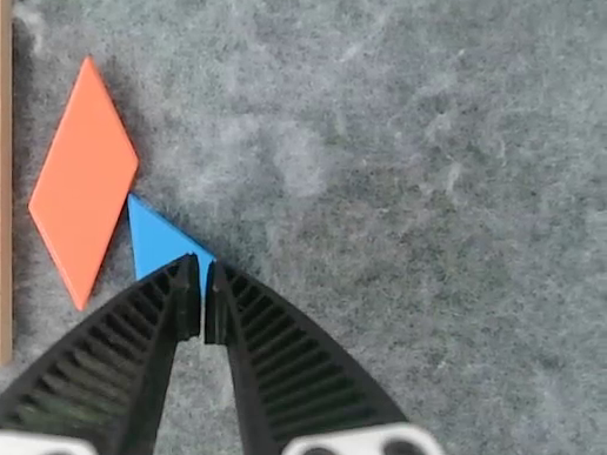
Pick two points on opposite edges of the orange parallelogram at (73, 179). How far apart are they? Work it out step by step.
Actual size ~ 2.6 cm
Edge pixels: (41, 167), (125, 199)
Size in the image = sqrt((125 - 41)**2 + (199 - 167)**2) = 90 px
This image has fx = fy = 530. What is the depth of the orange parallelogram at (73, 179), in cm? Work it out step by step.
Distance from the camera = focal length * actual size / size in the image = 530 * 2.6 / 90 = 15.3 cm
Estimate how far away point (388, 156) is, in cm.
17.1
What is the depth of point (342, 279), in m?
0.17
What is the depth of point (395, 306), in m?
0.17
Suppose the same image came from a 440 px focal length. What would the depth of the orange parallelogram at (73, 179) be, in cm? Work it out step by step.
Distance from the camera = focal length * actual size / size in the image = 440 * 2.6 / 90 = 12.7 cm
